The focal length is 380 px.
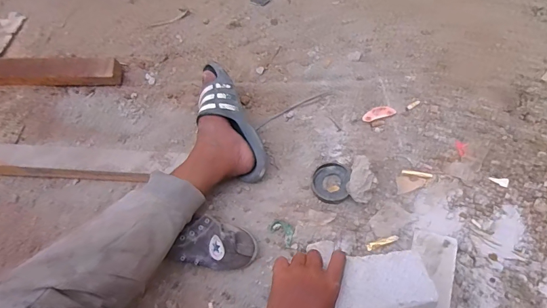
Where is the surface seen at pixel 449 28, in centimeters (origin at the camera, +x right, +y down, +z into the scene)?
(44.0, -31.5, 96.2)

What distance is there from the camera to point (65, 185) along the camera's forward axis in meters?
0.83

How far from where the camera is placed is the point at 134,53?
39.32 inches

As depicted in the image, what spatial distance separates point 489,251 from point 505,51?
49.9 cm

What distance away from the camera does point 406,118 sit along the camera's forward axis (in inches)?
33.05

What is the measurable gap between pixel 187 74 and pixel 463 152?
647 mm

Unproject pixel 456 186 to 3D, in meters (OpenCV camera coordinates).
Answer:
(0.354, 0.064, 0.736)

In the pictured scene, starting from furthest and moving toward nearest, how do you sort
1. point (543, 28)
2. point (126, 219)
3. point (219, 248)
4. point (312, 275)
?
point (543, 28)
point (219, 248)
point (126, 219)
point (312, 275)

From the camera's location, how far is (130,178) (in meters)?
0.81

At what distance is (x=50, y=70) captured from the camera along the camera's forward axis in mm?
965

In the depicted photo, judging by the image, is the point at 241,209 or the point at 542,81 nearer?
the point at 241,209

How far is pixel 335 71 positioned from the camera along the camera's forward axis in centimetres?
92.3

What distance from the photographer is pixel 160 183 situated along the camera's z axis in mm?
659

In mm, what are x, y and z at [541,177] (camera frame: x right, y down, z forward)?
(516, 45, 730)

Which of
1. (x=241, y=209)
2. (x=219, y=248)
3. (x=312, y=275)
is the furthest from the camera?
(x=241, y=209)

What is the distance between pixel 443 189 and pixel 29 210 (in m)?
0.85

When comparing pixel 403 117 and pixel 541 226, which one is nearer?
pixel 541 226

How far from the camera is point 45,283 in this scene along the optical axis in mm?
495

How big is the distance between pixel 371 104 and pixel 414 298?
19.10 inches

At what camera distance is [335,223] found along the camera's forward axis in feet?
2.42

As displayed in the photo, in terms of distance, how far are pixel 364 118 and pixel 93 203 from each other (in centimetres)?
60.5

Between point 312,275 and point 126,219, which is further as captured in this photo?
point 126,219

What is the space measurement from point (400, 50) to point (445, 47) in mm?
108
